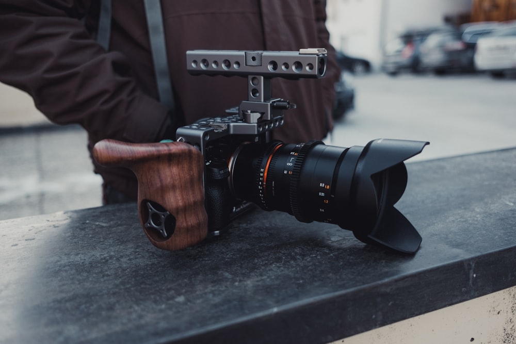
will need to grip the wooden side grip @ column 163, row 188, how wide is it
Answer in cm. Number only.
8.1
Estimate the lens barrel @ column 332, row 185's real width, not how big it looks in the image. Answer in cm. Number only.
8.0
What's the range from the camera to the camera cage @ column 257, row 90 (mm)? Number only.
797
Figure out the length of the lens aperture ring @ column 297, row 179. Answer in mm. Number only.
81
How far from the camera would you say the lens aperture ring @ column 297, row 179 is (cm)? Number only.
77.4
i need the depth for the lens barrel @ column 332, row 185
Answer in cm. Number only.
75.4
